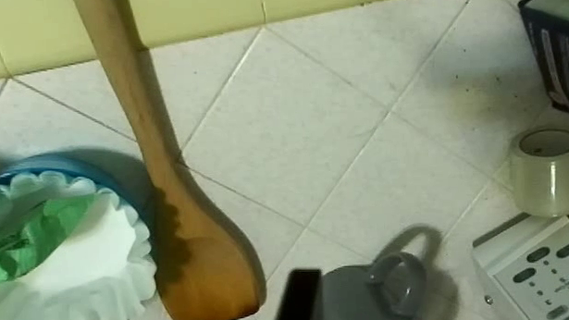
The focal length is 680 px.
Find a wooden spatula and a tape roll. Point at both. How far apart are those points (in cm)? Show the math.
Wooden spatula: at (177, 190), depth ≈ 45.4 cm
Tape roll: at (548, 178), depth ≈ 50.4 cm
Difference across the image ≈ 26.1 cm
Depth difference = 50.4 − 45.4 = 5.0 cm
Total distance = √(difference across the image² + depth difference²) = √(26.1² + 5.0²) = 26.6 cm
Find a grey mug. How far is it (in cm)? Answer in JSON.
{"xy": [364, 292], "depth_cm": 50.1}
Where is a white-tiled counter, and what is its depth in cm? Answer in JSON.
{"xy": [332, 103], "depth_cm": 46.7}
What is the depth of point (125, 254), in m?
0.451
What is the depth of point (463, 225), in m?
0.552
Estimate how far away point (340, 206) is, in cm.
50.9
